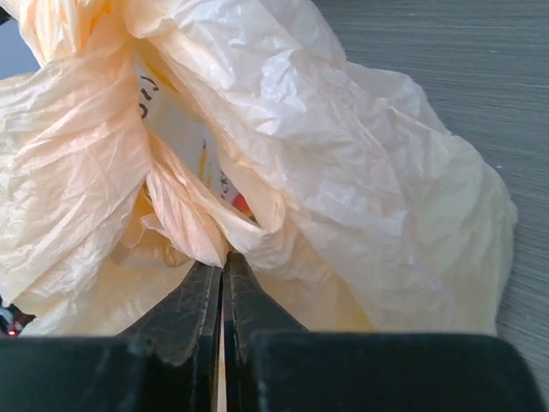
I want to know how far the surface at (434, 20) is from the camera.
0.398 m
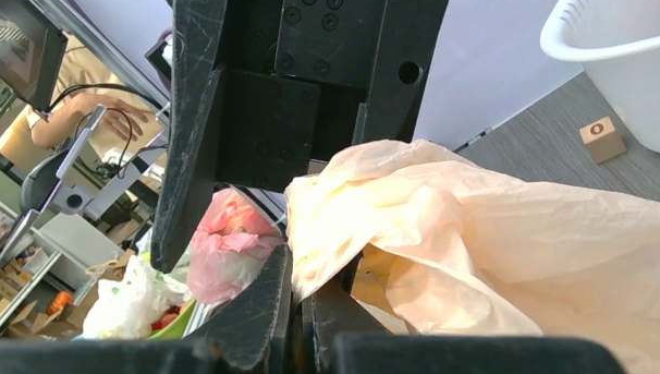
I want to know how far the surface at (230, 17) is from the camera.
0.174 m
